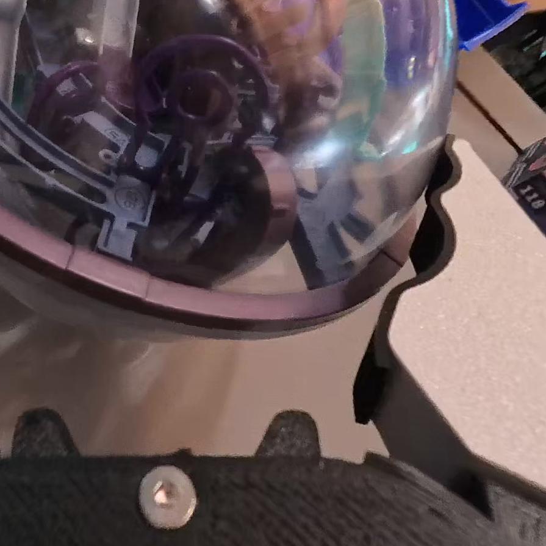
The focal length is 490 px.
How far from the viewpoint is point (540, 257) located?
97mm

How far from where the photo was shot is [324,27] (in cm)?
9.2

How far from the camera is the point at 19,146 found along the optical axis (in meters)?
0.08

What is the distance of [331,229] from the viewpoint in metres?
0.10

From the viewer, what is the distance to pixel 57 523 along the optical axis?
51mm

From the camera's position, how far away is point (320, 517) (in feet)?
0.19

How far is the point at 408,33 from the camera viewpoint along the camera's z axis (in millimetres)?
101

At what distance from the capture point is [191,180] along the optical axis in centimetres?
9.0
